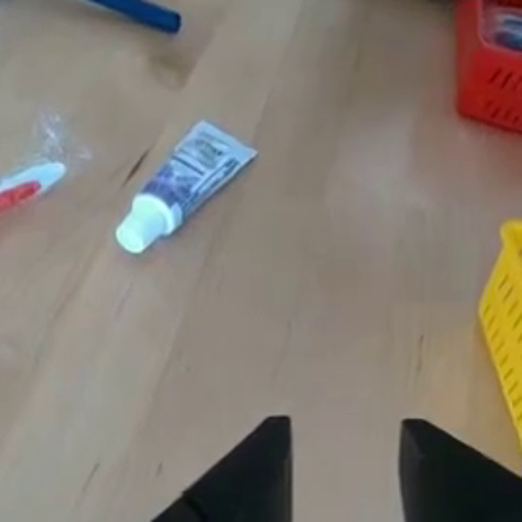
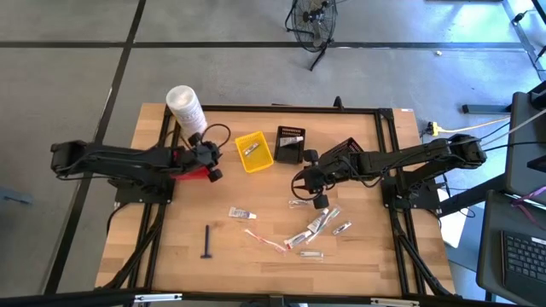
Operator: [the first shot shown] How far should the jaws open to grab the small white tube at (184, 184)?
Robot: 27 millimeters.
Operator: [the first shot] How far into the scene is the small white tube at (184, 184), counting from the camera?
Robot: 308 millimeters.
